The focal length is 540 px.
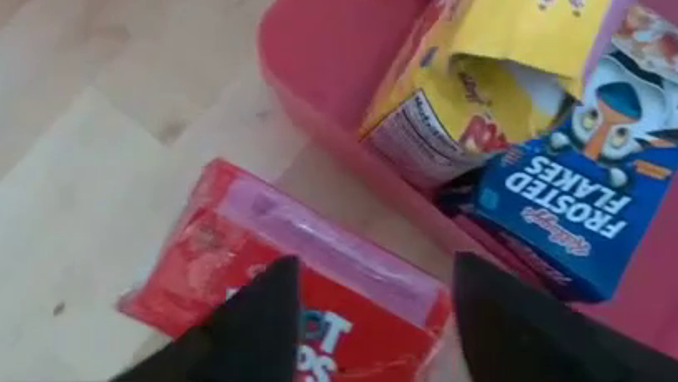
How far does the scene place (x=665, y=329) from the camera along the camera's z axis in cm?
26.1

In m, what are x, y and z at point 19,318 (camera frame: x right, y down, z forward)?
(-0.134, 0.053, 0.221)

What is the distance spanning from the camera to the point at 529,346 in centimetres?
7.5

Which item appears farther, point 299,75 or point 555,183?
point 299,75

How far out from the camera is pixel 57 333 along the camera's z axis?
0.223m

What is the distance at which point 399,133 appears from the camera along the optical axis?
183mm

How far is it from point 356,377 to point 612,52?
0.181 m

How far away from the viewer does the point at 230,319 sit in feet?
0.247

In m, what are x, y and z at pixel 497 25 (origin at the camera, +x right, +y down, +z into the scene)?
(0.038, -0.040, 0.128)

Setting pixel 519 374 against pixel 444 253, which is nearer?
pixel 519 374

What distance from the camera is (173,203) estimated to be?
0.236 meters

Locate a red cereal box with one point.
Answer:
(223, 259)

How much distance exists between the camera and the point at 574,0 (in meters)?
0.129

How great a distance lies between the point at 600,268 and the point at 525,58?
0.124 meters

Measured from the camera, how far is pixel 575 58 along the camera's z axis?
0.419ft

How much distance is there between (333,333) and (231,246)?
29 millimetres

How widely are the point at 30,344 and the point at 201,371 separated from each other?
200 mm

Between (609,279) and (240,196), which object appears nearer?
(240,196)
